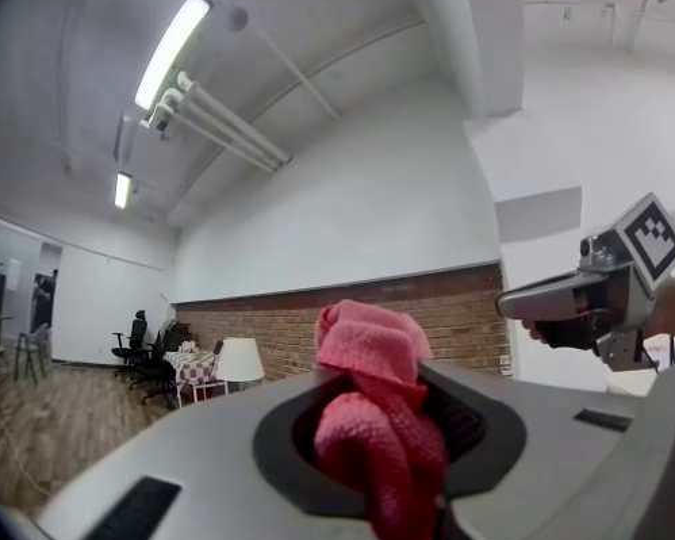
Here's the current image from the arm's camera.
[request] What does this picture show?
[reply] It shows a close view of a bunched-up pink and red cloth at a gripper, in a room with white walls, a brick band and some office chairs.
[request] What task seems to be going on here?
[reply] Handling a cloth with grippers
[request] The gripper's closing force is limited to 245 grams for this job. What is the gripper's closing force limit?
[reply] The closing force is limited to 245 grams.
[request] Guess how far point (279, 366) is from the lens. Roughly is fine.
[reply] 165 centimeters
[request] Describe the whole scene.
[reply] A gripper camera looks out over a crumpled pink and red cloth in a large room with white walls and a low band of brick. Another gripper-like device with a black and white square marker is on the right. Black office chairs, a white lampshade and a table with a checked covering are in the background on the left, under long ceiling lights.
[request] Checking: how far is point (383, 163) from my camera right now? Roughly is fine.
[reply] 126 centimeters
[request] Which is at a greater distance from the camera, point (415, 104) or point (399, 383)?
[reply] Point (415, 104)
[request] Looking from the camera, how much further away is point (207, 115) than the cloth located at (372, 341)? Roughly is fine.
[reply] 125 centimeters
